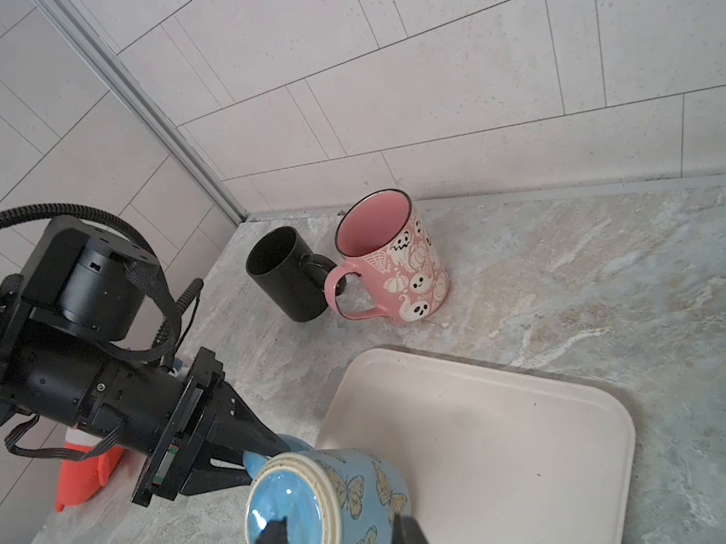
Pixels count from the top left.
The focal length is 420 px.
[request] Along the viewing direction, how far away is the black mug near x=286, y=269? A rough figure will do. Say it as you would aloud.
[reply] twenty-one inches
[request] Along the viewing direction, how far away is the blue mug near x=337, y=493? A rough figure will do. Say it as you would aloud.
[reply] eleven inches
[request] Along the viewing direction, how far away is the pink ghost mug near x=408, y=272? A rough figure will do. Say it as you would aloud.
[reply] seventeen inches
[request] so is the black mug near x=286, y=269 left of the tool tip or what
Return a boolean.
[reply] true
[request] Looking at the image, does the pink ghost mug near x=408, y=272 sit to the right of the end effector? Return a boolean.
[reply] true
